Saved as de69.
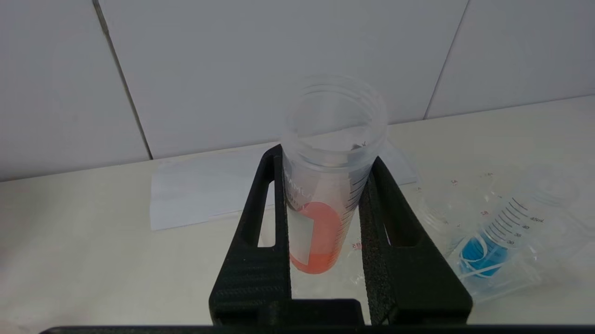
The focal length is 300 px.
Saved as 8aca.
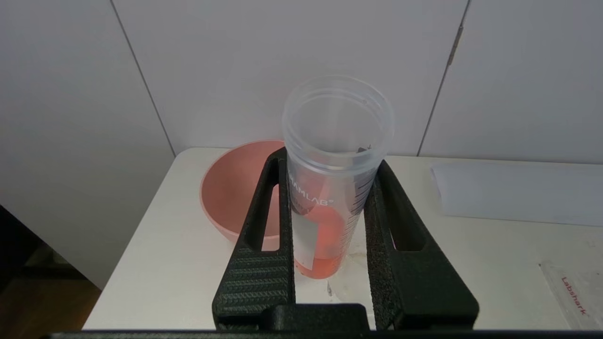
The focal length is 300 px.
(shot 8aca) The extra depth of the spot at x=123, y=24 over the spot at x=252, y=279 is 28.9cm.
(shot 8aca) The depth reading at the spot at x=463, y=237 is 37.6cm.
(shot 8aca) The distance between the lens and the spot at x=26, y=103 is 44.5cm.
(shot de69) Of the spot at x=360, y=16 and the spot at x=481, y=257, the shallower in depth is the spot at x=481, y=257.
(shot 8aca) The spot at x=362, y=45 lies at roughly 36.5cm from the camera.
